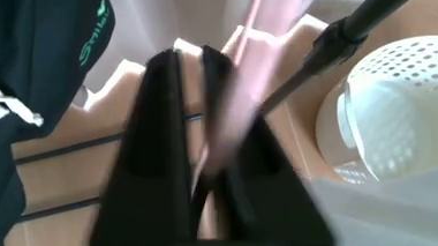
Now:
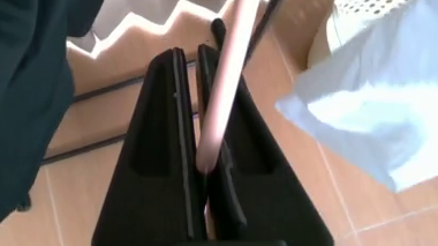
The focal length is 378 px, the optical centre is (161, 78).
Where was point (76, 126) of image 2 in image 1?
[61, 180]
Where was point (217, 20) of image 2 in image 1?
hidden
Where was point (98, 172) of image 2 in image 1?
[80, 233]
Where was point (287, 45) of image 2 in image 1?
[294, 104]
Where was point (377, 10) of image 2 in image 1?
[396, 73]
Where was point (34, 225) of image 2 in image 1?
out of view
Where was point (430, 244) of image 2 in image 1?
out of view
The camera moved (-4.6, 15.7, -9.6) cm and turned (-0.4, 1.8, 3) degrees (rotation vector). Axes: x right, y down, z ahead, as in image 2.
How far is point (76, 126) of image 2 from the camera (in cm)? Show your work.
In image 1: (61, 180)
Lens distortion: small
Corrected for the turn = (61, 180) rotated by (0.4, -1.8, -3) degrees = (54, 183)
Shift in y = 183 − 126 = 57 px
Pixels from centre = 183 − 78 = 105 px
Depth = (focal length × move down − pixels from centre × move ahead) / shift = (378 × 15.7 − 105 × (-9.6)) / 57 = (5934.6 − (-1008)) / 57 = 6942.6 / 57 = 121.8 cm
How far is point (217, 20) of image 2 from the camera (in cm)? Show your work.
In image 1: hidden, so can't triangulate
Estimated depth ≈ 125.7 cm
